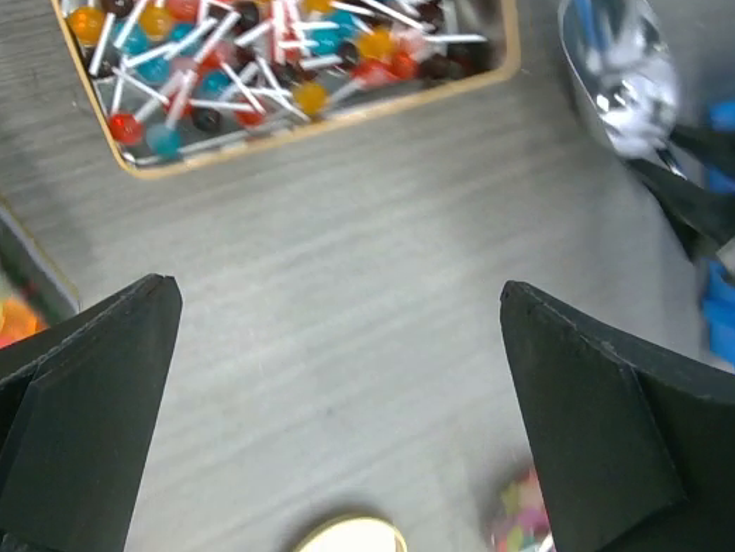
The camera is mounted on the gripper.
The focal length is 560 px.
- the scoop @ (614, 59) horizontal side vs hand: Right
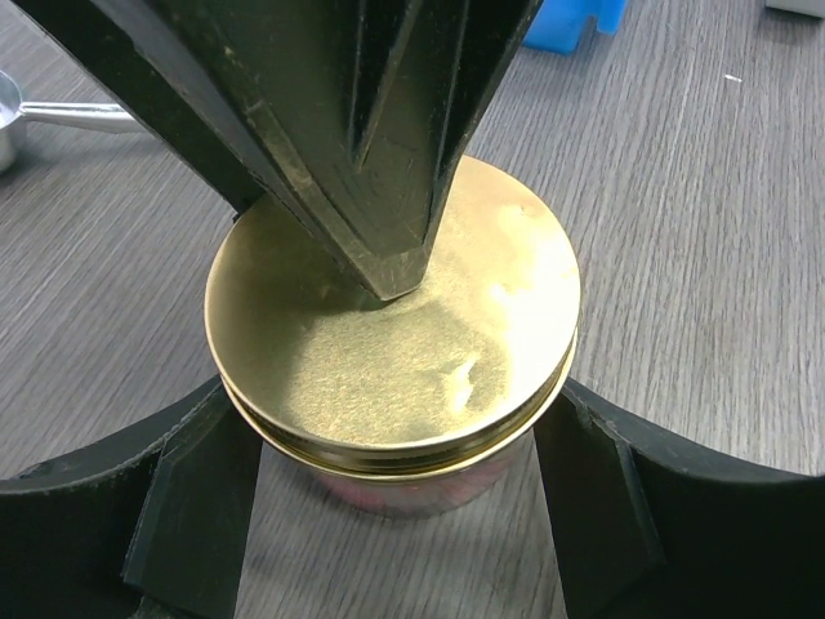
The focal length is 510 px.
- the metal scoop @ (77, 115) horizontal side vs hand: Left
